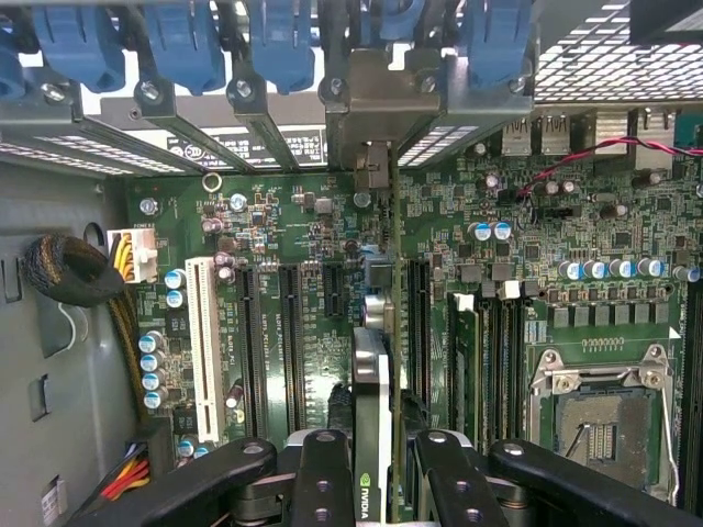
range the spot at (81,360) to the spot at (299,222) (centimetres) = 10.8
the spot at (692,290) camera distance (centimetres) = 21.6
distance from camera to the spot at (81,360) (centimetres) = 17.3
